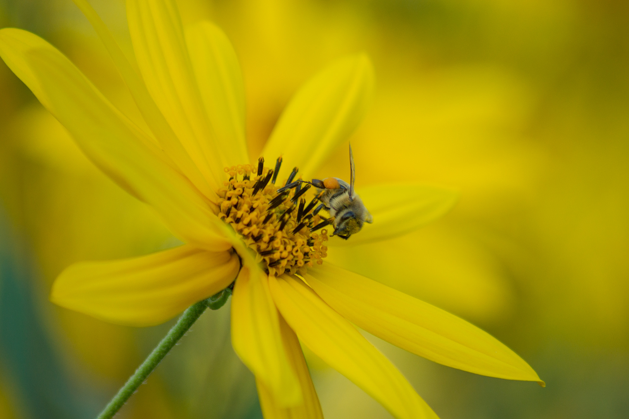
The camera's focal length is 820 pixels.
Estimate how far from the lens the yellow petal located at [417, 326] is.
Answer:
The depth is 0.114 meters.
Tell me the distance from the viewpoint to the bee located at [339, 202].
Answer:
The camera is 0.123 meters from the bee located at [339, 202].
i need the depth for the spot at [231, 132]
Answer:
Somewhere near 0.129 meters.
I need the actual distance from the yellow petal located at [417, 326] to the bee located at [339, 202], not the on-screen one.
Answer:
My estimate is 0.022 meters.
